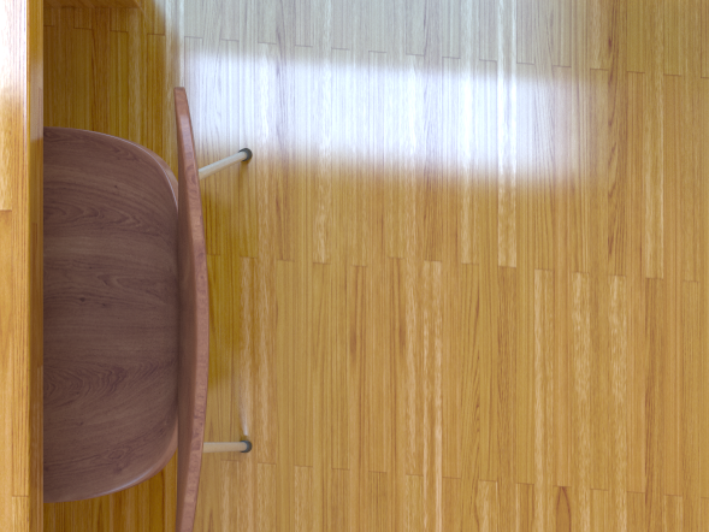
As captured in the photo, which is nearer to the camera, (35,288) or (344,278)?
(35,288)

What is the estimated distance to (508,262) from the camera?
1.52 metres

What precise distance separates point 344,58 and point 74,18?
39cm

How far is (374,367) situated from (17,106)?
749mm

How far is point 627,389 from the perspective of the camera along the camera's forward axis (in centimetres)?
152

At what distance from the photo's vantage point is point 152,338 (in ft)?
3.67

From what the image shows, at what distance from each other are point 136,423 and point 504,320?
602mm

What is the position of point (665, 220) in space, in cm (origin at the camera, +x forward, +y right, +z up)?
(153, 44, 6)

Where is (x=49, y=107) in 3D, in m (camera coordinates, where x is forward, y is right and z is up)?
(1.49, -0.43, 0.22)

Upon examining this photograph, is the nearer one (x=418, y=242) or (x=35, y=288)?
(x=35, y=288)

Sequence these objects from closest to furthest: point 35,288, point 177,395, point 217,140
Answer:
point 35,288
point 177,395
point 217,140

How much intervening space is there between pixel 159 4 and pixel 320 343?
1.74ft

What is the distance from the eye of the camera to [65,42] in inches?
58.5

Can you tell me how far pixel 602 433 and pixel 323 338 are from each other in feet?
1.36

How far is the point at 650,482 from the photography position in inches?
60.1

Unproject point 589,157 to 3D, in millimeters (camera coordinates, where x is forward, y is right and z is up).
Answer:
(1520, 330, 154)

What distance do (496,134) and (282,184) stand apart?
12.2 inches

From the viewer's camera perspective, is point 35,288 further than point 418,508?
No

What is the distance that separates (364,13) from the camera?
1505 mm

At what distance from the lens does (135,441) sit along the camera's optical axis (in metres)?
1.11

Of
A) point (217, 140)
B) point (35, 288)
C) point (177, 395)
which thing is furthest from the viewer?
point (217, 140)

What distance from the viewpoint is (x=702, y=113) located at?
1527mm

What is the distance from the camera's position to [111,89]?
1.49 m
